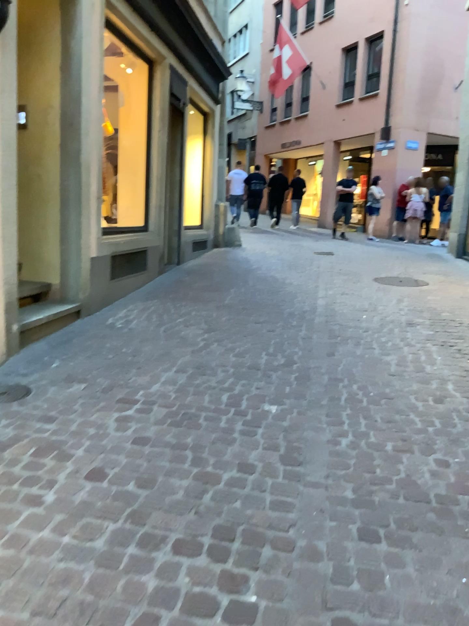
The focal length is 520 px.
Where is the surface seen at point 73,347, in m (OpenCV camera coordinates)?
(-1.16, 0.30, 3.77)

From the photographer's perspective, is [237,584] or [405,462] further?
[405,462]

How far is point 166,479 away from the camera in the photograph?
2.18 m

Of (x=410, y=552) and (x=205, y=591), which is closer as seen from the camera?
(x=205, y=591)

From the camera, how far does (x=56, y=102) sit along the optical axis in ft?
14.1

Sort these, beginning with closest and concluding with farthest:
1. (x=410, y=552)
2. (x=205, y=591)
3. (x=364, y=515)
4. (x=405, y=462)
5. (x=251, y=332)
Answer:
(x=205, y=591)
(x=410, y=552)
(x=364, y=515)
(x=405, y=462)
(x=251, y=332)

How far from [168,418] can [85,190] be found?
246 cm

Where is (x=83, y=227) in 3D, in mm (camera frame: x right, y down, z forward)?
(-1284, -671, 4438)

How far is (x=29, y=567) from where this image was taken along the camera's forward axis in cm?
166

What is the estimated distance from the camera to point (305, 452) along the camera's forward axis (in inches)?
97.0

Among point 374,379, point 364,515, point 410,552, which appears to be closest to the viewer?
point 410,552

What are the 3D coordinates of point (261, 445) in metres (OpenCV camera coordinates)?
(0.13, 0.67, 2.51)

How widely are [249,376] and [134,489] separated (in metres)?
1.43

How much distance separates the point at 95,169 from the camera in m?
4.48

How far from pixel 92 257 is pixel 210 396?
2.14 metres

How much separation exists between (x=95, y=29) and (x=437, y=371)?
3742 millimetres

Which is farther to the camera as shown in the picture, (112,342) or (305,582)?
(112,342)

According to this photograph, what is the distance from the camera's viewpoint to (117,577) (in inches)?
64.4

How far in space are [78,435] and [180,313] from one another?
239 centimetres

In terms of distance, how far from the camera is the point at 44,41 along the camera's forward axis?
4207mm

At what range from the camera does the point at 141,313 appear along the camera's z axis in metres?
4.75

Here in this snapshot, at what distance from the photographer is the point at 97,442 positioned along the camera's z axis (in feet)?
8.08

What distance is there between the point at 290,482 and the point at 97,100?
3.57 meters
